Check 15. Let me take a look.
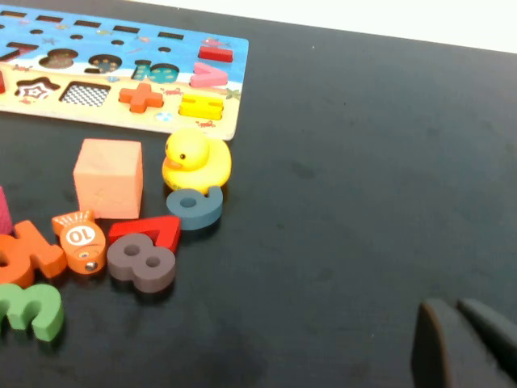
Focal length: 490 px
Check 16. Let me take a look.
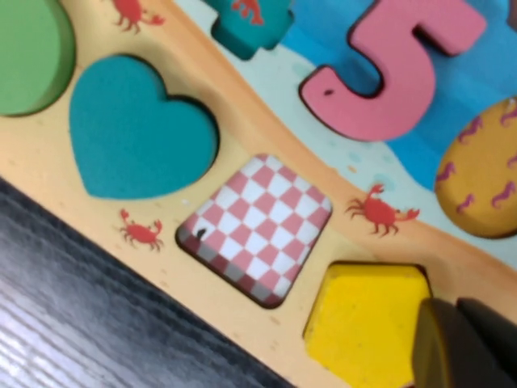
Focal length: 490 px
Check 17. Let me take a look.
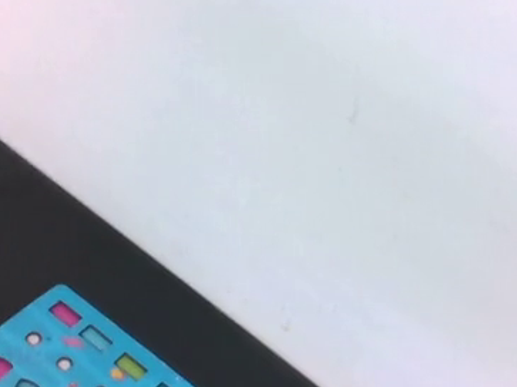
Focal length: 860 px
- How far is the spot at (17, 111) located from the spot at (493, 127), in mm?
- about 418 millimeters
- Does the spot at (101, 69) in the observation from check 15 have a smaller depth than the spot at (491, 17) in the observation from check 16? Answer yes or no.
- no
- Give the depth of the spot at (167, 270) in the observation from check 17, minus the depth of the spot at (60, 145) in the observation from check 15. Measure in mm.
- 422 millimeters
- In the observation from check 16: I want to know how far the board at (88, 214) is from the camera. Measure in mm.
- about 126 millimeters
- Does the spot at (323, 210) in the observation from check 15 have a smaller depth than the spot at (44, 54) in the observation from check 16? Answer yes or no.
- no
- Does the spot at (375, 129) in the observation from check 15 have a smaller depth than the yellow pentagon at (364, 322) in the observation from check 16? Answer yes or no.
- no
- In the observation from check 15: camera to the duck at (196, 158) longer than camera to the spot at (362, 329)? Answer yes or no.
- yes
